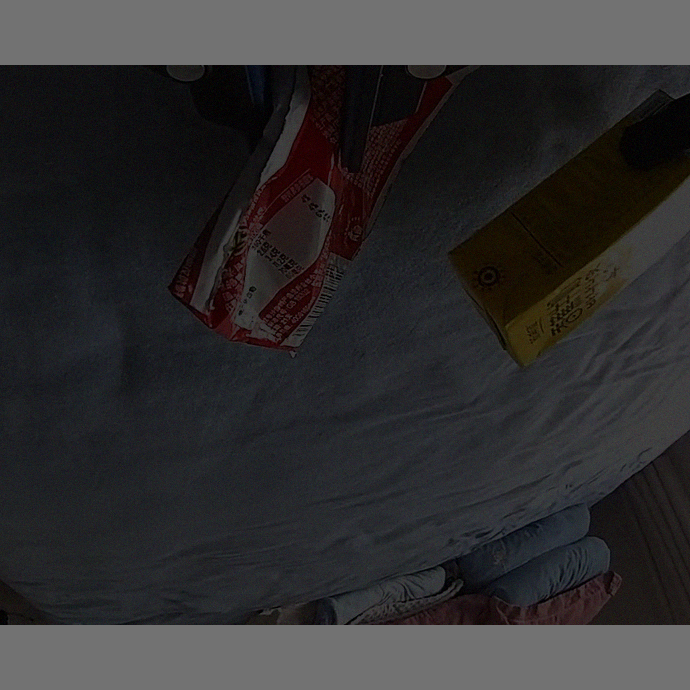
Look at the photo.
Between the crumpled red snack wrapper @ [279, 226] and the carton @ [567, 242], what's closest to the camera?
crumpled red snack wrapper

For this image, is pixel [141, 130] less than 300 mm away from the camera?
yes

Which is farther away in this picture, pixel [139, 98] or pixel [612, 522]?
pixel [612, 522]

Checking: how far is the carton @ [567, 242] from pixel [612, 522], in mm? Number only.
2370

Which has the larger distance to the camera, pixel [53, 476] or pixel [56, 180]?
pixel [53, 476]

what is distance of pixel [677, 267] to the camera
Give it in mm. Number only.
338

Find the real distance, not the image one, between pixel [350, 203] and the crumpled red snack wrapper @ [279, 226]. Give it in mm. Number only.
24

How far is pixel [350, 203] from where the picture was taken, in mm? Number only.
118

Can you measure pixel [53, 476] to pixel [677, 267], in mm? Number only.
500

